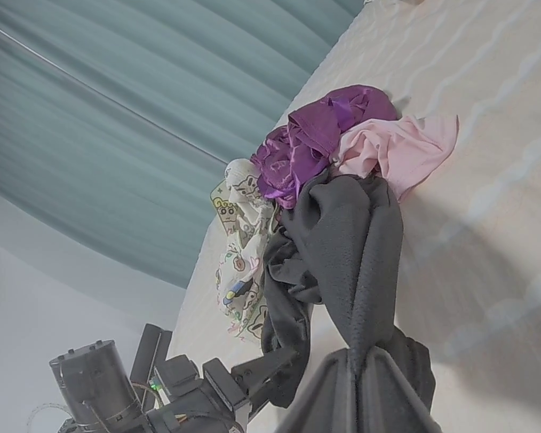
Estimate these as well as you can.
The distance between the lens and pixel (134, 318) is 254.4 centimeters.
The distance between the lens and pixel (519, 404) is 8.2 centimeters.
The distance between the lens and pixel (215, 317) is 68.7 centimeters.
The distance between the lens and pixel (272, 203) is 42.2 centimeters.
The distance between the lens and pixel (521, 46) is 15.5 centimeters.
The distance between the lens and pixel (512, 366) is 9.5 centimeters.
